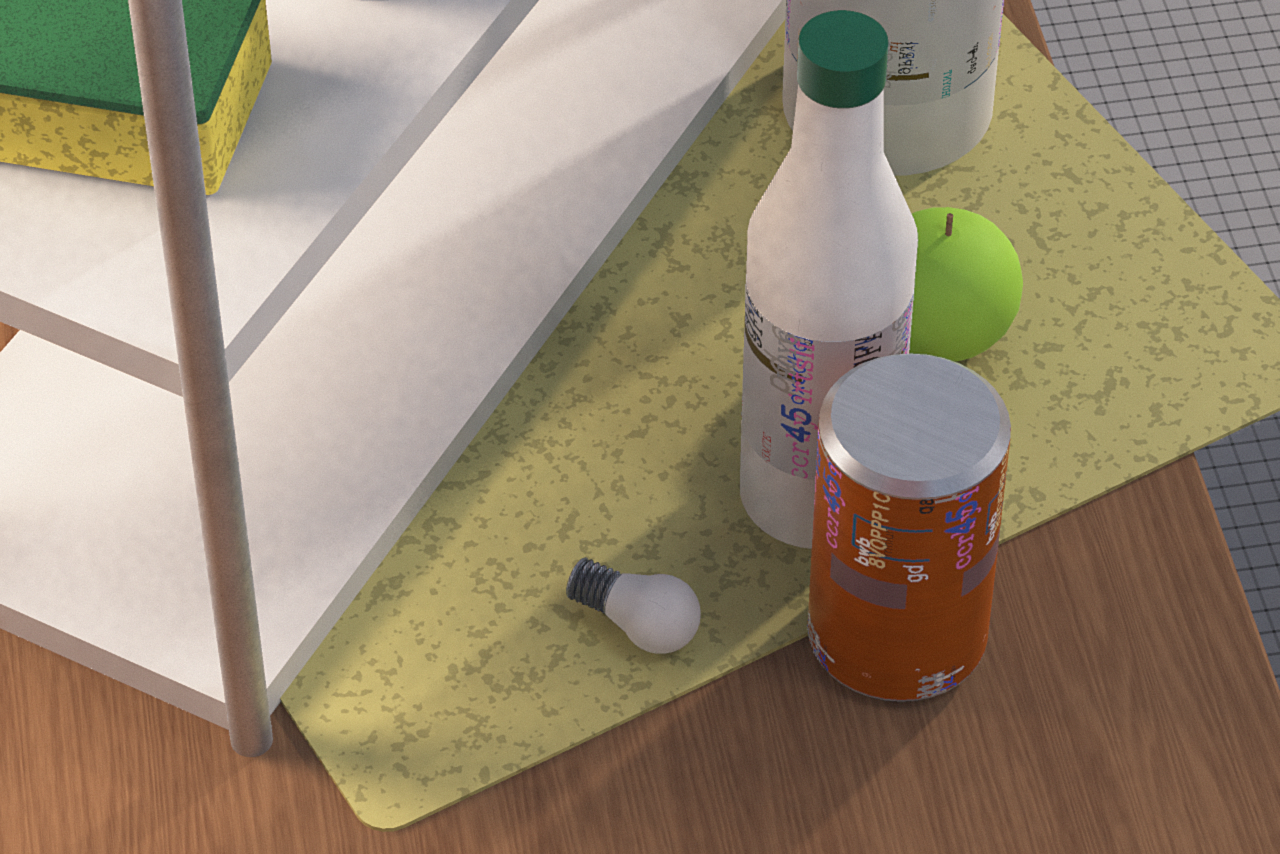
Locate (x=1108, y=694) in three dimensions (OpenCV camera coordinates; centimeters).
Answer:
(17.0, 9.7, 135.7)

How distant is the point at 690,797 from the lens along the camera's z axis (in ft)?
4.354

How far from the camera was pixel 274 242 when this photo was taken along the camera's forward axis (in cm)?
123.5

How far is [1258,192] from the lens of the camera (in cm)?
278.2

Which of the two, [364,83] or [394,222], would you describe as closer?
[364,83]

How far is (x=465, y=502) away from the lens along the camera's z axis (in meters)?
1.415

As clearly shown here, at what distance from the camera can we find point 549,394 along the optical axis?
1.451m

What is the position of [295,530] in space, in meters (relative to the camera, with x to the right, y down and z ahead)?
(-0.128, 0.038, 1.387)

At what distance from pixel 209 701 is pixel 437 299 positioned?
0.209 m

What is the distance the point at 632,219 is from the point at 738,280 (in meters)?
0.053

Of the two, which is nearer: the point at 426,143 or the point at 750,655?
the point at 750,655

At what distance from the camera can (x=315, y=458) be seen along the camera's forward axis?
1411 mm

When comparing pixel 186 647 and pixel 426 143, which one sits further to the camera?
pixel 426 143

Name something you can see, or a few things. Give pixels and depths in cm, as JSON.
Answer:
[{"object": "can", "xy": [906, 525], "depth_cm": 127.3}, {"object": "bulb", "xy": [639, 604], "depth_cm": 134.9}]

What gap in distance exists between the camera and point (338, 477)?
1404 millimetres

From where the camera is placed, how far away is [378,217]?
149.5cm

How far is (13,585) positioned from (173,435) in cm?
9.0

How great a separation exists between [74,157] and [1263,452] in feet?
4.943
